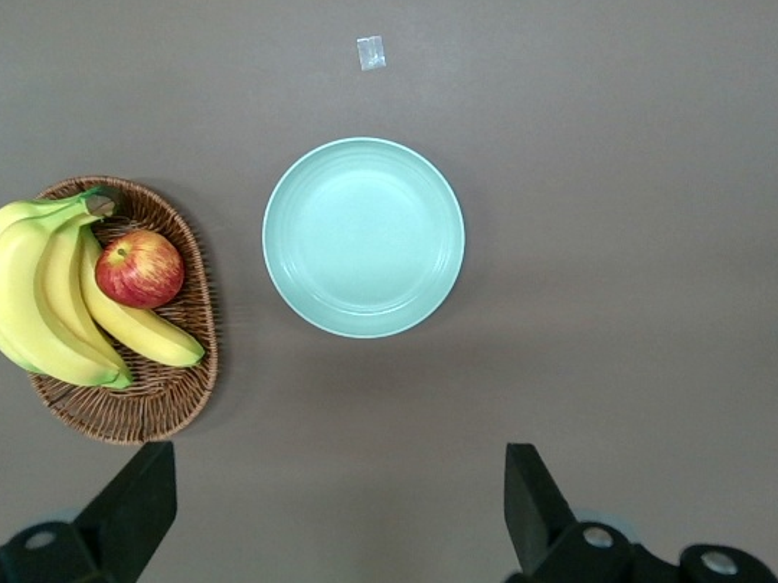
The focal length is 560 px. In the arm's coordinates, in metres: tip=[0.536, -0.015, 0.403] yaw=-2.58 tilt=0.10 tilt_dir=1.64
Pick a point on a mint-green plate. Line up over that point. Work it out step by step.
Mint-green plate: pixel (365, 236)
Where the gripper would land: (387, 233)
Error right in the image ≈ -0.022 m
Error up in the image ≈ -0.003 m
Image right, in the arm's axes = (cos(yaw), sin(yaw)) = (cos(-2.58), sin(-2.58)) = (-0.846, -0.533)
Image up, in the arm's axes = (-sin(yaw), cos(yaw)) = (0.533, -0.846)
Move = error right · image right + error up · image up = -0.022 · (-0.846, -0.533) + (-0.003) · (0.533, -0.846) = (0.017, 0.014) m
Target = tip + move = (0.536, -0.015) + (0.017, 0.014) = (0.553, -0.001) m
Length of the move = √(0.017² + 0.014²) = 0.022 m
Lined up before moving (within 0.02 m)? 0.022 ≥ 0.02, so no
